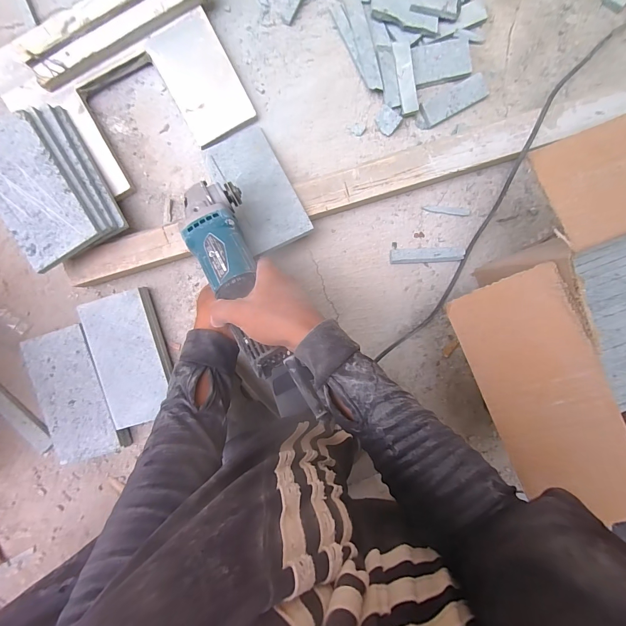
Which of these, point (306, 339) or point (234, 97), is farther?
point (234, 97)

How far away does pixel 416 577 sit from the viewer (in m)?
0.202

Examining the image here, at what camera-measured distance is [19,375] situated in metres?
0.518

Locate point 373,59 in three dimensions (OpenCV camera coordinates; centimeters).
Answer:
(9.0, -37.4, 47.2)

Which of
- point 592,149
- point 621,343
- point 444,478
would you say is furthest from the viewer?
point 621,343

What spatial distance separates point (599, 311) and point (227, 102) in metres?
0.588

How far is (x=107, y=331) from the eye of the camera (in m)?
0.485

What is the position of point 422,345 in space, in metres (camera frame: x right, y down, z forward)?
(0.178, 0.053, 0.521)

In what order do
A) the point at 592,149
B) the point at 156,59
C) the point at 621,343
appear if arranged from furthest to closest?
the point at 156,59
the point at 621,343
the point at 592,149

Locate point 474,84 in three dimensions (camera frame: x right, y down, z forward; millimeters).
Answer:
(244, -345, 483)

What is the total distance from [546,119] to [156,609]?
2.138 ft

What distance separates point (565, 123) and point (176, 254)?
59.7 cm

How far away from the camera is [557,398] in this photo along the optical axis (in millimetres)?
322

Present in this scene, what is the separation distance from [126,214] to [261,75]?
302 mm

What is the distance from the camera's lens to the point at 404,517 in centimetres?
27.1

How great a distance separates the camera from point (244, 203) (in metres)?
0.457

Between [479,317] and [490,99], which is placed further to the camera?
[490,99]

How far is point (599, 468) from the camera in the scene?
1.032 ft

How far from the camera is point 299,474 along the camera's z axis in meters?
0.219

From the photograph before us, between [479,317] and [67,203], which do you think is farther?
[67,203]

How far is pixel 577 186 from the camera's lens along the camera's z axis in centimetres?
30.8

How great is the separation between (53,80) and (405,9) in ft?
1.678

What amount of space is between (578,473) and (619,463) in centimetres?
3.7
